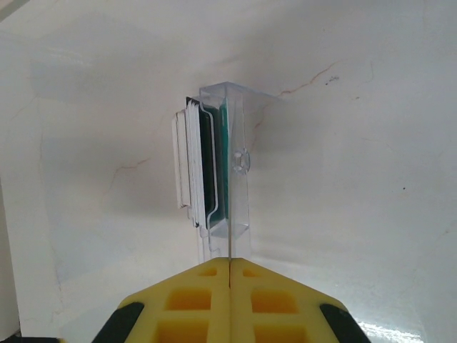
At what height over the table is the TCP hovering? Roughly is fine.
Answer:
I'd estimate 17 cm.
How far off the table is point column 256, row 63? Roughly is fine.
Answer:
It's 0 cm up.
